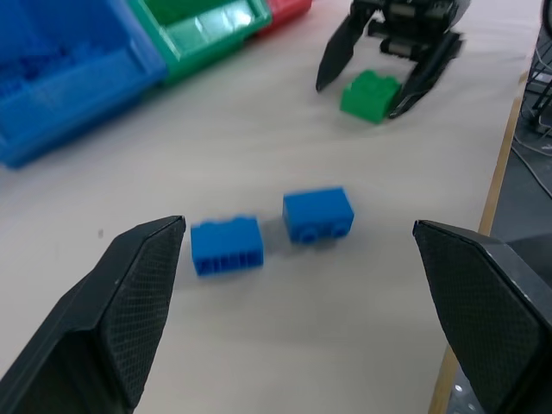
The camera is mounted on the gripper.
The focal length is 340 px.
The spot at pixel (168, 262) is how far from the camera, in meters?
0.088 m.

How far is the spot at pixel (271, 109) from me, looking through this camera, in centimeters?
The spot at pixel (271, 109) sits about 25.2 cm away.

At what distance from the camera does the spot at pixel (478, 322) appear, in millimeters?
Its depth is about 71 mm.

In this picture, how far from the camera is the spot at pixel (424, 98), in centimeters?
It's roughly 25.8 cm from the lens.

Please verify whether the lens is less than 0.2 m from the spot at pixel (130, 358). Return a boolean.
True

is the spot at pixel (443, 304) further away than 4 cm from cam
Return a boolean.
True

